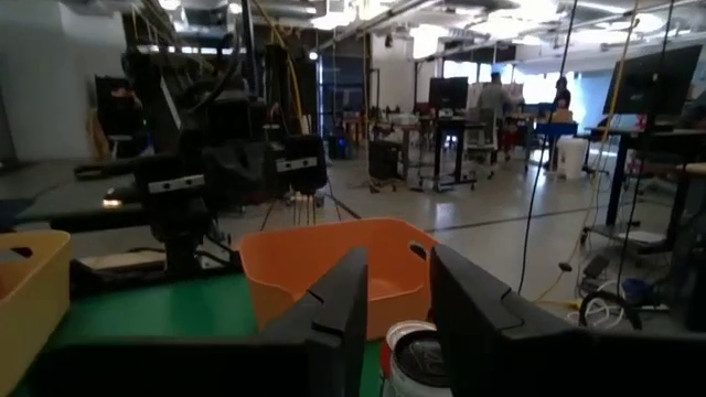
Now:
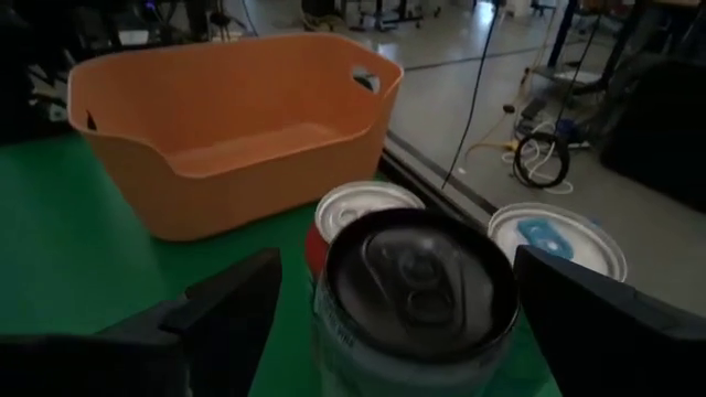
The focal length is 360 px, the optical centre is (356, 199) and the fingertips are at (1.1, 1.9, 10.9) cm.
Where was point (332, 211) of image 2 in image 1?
[395, 334]
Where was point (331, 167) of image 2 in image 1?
[393, 312]
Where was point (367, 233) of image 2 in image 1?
[411, 340]
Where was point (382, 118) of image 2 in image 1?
[430, 279]
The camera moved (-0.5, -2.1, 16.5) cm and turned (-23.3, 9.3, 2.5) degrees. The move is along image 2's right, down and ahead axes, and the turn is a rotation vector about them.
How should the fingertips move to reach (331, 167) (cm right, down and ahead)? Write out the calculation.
Same point in image 1: (393, 312)
Lens distortion: small
Corrected for the turn = (393, 312) rotated by (23.3, -9.3, -2.5) degrees = (335, 161)
Shift in y = 161 - 167 = -6 px, too small to triangulate
Depth by eye ~ 33.7 cm
Right of the camera = (x - centre x) * depth / focal length = (331 - 356) * 33.7 / 360 = -2.3 cm
Down from the camera = (y - centre y) * depth / focal length = (167 - 199) * 33.7 / 360 = -3.0 cm
From the fingertips = (right, down, depth) - fingertips = (-2.3, -3.0, 33.7) - (1.1, 1.9, 10.9) = (-3.4, -4.9, 22.8) cm
Between the fingers? no
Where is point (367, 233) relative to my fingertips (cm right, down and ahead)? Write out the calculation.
Same point in image 1: (411, 340)
Lens distortion: small
Corrected for the turn = (411, 340) rotated by (23.3, -9.3, -2.5) degrees = (352, 185)
Shift in y = 185 - 233 = -48 px
Pixels from centre = 185 - 199 = -14 px
Depth = (focal length * move down - pixels from centre * move ahead) / shift = (360 * (-2.1) - (-14) * 16.5) / (-48) = (-756 - (-231)) / (-48) = -525 / (-48) = 10.9 cm
Right of the camera = (x - centre x) * depth / focal length = (367 - 356) * 10.9 / 360 = 0.3 cm
Down from the camera = (y - centre y) * depth / focal length = (233 - 199) * 10.9 / 360 = 1.0 cm
From the fingertips = (right, down, depth) - fingertips = (0.3, 1.0, 10.9) - (1.1, 1.9, 10.9) = (-0.8, -0.9, 0.0) cm
Between the fingers? yes
